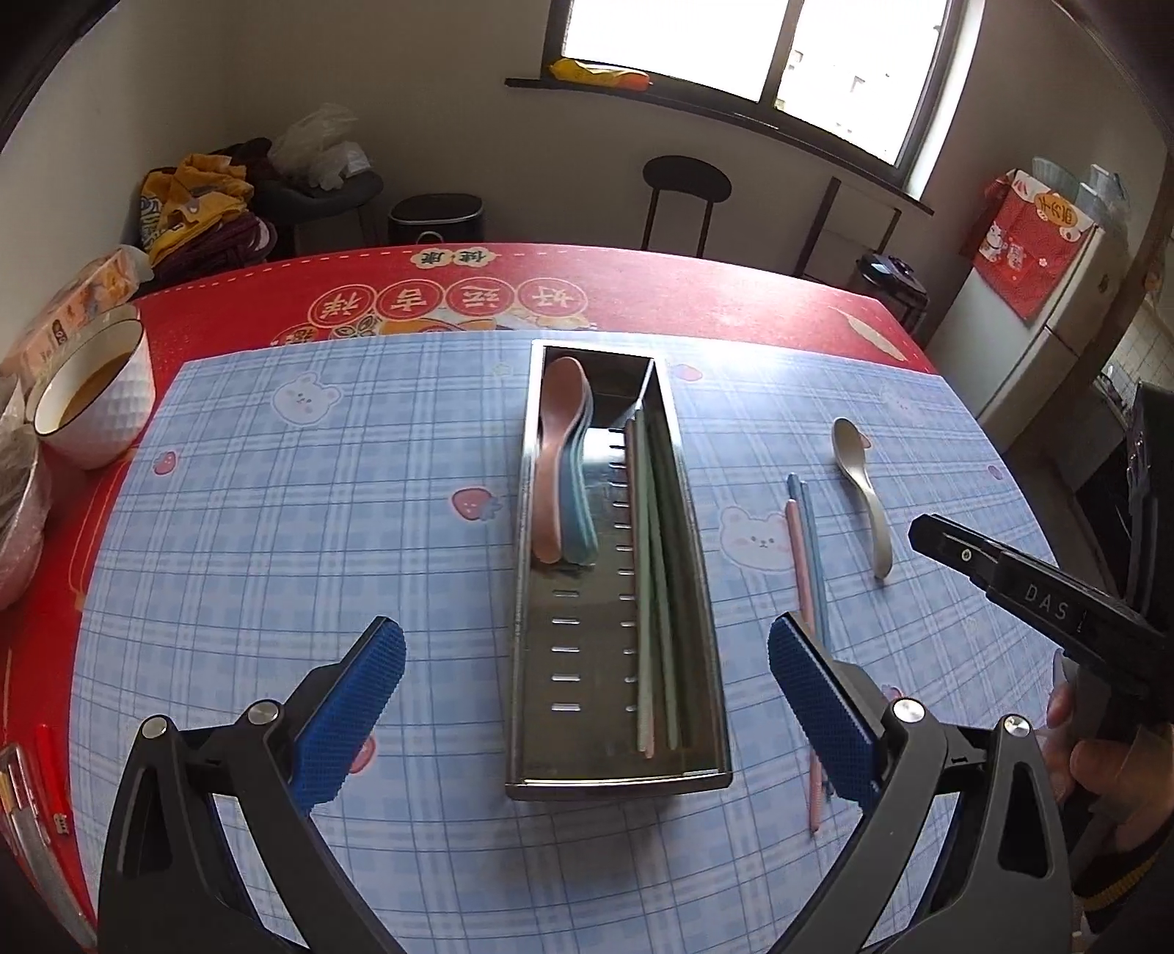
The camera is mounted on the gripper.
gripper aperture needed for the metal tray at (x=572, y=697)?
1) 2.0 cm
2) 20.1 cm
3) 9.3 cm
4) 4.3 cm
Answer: 3
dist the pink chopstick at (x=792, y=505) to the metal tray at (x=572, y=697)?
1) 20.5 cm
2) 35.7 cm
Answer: 1
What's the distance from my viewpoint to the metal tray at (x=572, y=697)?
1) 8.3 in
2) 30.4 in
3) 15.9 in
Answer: 1
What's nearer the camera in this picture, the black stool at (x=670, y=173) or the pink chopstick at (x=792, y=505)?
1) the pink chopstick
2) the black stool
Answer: 1
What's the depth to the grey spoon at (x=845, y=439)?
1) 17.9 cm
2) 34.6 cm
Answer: 2
